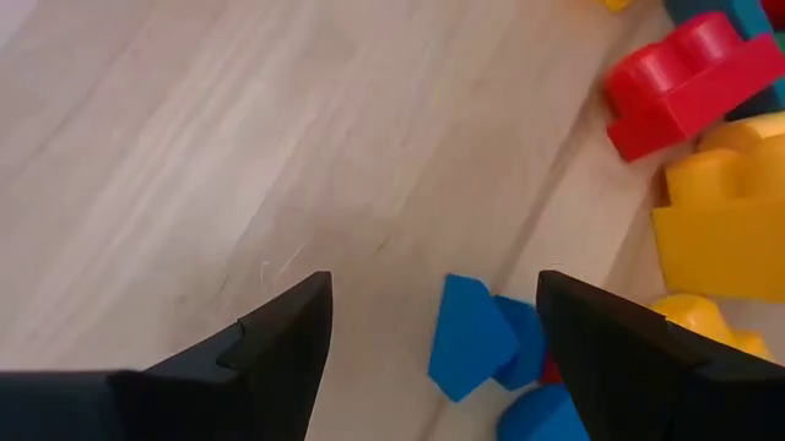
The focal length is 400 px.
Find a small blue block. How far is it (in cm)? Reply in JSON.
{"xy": [541, 418], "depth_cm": 14.3}
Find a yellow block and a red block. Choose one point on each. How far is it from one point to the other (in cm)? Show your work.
Yellow block: pixel (720, 224), depth ≈ 15.1 cm
Red block: pixel (682, 81), depth ≈ 15.3 cm
Difference across the image ≈ 5.7 cm
Depth difference = 15.3 − 15.1 = 0.2 cm
Distance = √(difference across the image² + depth difference²) = √(5.7² + 0.2²) = 5.7 cm
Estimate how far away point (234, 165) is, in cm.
13.9
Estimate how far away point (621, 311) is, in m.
0.079
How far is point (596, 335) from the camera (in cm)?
8.0
